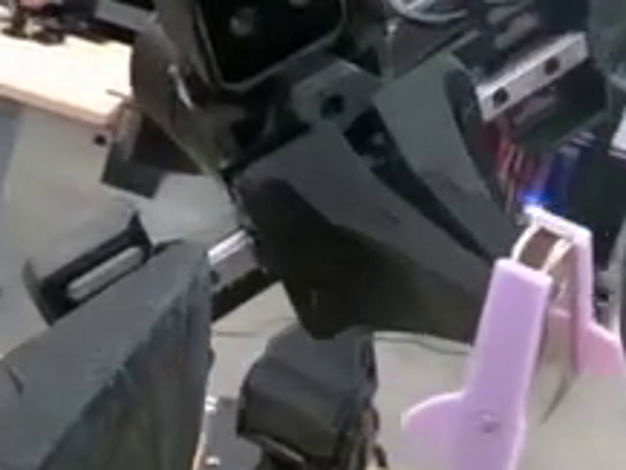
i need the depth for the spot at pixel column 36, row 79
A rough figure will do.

I'd estimate 203 centimeters.

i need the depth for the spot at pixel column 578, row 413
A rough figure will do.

I'd estimate 319 centimeters.

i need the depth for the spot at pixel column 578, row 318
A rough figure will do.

I'd estimate 17 centimeters.

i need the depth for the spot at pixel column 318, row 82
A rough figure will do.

I'd estimate 26 centimeters.

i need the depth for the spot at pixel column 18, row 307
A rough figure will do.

I'd estimate 269 centimeters.

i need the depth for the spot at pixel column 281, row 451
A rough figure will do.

I'd estimate 62 centimeters.

